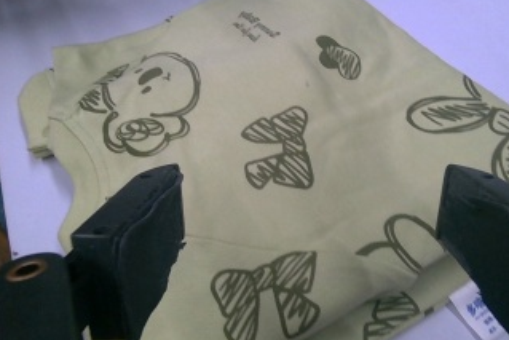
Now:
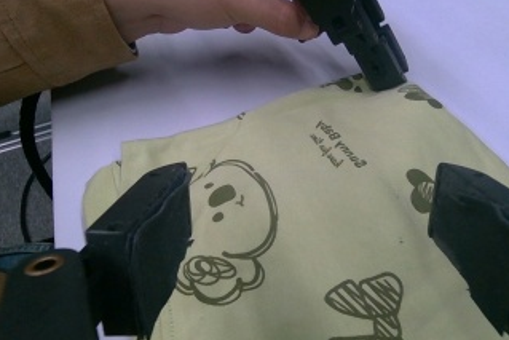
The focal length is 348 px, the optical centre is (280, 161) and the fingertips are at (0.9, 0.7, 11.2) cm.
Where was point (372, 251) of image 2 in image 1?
[282, 93]
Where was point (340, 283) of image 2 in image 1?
[254, 121]
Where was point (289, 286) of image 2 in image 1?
[211, 132]
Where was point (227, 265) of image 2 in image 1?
[155, 123]
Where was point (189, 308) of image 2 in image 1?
[122, 163]
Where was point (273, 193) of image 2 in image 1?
[197, 68]
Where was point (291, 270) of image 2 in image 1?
[212, 120]
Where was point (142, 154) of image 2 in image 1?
[74, 56]
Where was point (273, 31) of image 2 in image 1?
out of view
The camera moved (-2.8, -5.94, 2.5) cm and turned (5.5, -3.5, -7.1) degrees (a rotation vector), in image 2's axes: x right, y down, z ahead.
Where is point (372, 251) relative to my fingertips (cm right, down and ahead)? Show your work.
In image 1: (282, 93)
Lens distortion: small
Corrected for the turn = (282, 93) rotated by (-5.5, 3.5, 7.1) degrees = (309, 129)
Parallax in y = 129 − 251 = -122 px
Pixels from centre = 129 − 161 = -32 px
Depth = (focal length × move down − pixels from centre × move ahead) ÷ parallax = (348 × (-5.94) − (-32) × 2.5) ÷ (-122) = (-2067.12 − (-80)) ÷ (-122) = -1987.12 ÷ (-122) = 16.3 cm
Right of the camera = (x − centre x) × depth ÷ focal length = (372 − 280) × 16.3 ÷ 348 = 4.3 cm
Down from the camera = (y − centre y) × depth ÷ focal length = (251 − 161) × 16.3 ÷ 348 = 4.2 cm
From the fingertips = (right, down, depth) − fingertips = (4.3, 4.2, 16.3) − (0.9, 0.7, 11.2) = (3.4, 3.5, 5.1) cm
If I closed now, would that point be between the fingertips? no
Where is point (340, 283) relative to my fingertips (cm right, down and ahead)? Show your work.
In image 1: (254, 121)
Lens distortion: small
Corrected for the turn = (254, 121) rotated by (-5.5, 3.5, 7.1) degrees = (278, 153)
Parallax in y = 153 − 283 = -130 px
Pixels from centre = 153 − 161 = -8 px
Depth = (focal length × move down − pixels from centre × move ahead) ÷ parallax = (348 × (-5.94) − (-8) × 2.5) ÷ (-130) = (-2067.12 − (-20)) ÷ (-130) = -2047.12 ÷ (-130) = 15.7 cm
Right of the camera = (x − centre x) × depth ÷ focal length = (340 − 280) × 15.7 ÷ 348 = 2.7 cm
Down from the camera = (y − centre y) × depth ÷ focal length = (283 − 161) × 15.7 ÷ 348 = 5.5 cm
From the fingertips = (right, down, depth) − fingertips = (2.7, 5.5, 15.7) − (0.9, 0.7, 11.2) = (1.8, 4.8, 4.5) cm
If I closed now, would that point be between the fingertips? no
